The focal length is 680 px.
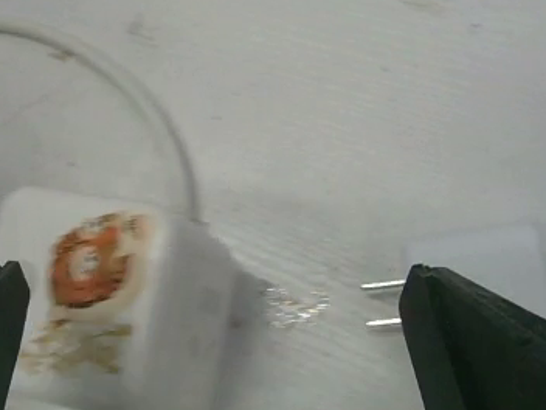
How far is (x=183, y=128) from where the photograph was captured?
283 millimetres

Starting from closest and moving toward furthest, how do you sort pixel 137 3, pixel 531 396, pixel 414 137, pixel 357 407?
1. pixel 531 396
2. pixel 357 407
3. pixel 414 137
4. pixel 137 3

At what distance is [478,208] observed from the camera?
10.12 inches

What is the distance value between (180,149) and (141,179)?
2.0 cm

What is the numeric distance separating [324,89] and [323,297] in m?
0.085

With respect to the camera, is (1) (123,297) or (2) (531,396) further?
(1) (123,297)

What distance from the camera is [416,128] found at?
0.882ft

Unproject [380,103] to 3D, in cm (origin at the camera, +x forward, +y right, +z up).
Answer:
(27.3, 4.3, 4.1)

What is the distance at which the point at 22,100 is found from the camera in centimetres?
29.9

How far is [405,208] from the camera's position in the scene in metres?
0.261

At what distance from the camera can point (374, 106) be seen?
274 millimetres

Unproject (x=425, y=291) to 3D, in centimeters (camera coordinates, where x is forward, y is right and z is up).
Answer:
(13.8, 3.0, -1.7)

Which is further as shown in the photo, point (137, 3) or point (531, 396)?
point (137, 3)

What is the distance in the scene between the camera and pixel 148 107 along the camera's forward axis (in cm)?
28.1

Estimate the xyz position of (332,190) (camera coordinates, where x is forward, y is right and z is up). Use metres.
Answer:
(0.267, 0.023, 0.006)

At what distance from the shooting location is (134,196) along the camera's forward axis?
278 millimetres

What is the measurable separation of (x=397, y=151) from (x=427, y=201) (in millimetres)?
23

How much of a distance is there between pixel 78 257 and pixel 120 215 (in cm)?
1.6

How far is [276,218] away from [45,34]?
13.8 centimetres

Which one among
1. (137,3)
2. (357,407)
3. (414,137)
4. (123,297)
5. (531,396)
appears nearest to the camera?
(531,396)

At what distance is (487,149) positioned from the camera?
262 millimetres

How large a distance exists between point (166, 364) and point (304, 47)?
6.23 inches

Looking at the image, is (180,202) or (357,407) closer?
(357,407)
